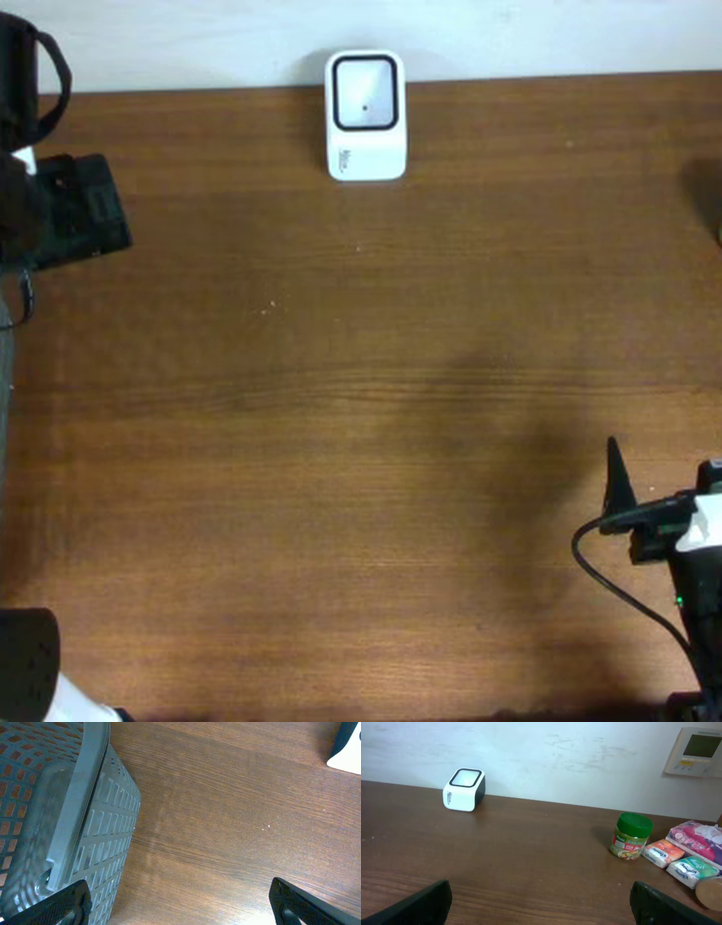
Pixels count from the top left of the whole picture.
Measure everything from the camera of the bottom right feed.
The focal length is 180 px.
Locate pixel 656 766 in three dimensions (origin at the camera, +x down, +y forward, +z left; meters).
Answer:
(-0.170, 0.545, -0.352)

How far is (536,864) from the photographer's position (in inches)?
13.95

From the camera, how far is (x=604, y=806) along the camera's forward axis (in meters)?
0.621

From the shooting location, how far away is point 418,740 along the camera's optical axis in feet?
1.842

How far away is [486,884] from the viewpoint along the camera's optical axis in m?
0.303

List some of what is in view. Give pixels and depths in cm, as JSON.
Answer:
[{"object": "jar", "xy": [632, 836], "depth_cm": 36.0}, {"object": "scanner", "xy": [465, 789], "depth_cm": 49.0}]

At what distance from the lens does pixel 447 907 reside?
0.299 feet

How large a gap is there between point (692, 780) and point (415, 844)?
0.769m

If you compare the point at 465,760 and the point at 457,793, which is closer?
the point at 457,793

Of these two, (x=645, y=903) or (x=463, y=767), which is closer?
(x=645, y=903)

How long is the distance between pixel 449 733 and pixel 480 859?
0.423 metres

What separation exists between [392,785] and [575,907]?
712 mm

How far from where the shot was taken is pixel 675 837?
40.9cm

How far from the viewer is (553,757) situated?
1.823 ft

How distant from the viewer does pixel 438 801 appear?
55.1 cm

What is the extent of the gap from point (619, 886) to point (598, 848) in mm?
108

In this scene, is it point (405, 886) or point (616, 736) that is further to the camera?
point (616, 736)

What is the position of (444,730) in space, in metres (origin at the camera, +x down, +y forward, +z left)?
(-0.277, 0.542, 0.284)
